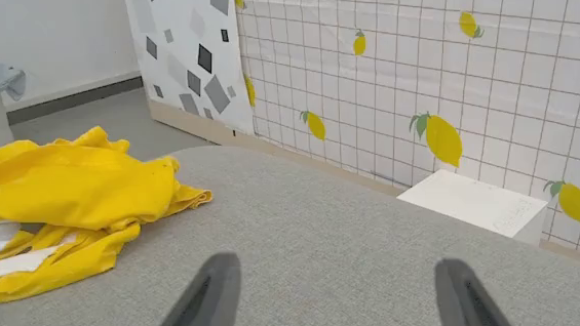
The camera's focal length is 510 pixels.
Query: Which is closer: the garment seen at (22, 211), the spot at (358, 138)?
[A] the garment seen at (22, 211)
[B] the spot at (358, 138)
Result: A
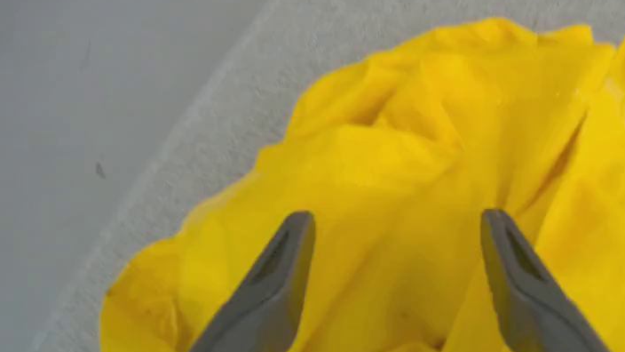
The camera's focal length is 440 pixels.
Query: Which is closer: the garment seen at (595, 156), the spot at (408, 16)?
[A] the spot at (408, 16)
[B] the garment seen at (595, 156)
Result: B
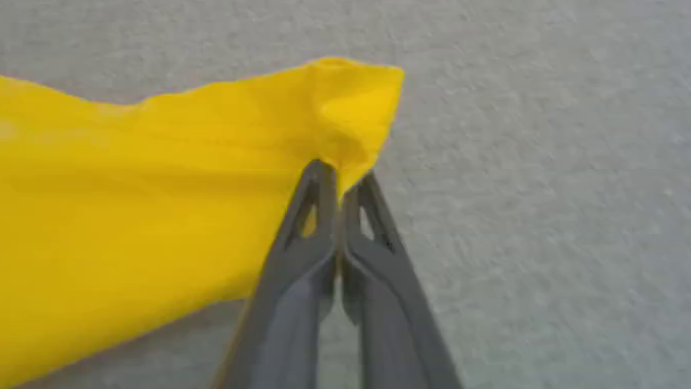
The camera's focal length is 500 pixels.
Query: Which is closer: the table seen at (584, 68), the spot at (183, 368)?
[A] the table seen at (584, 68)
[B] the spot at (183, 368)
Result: B
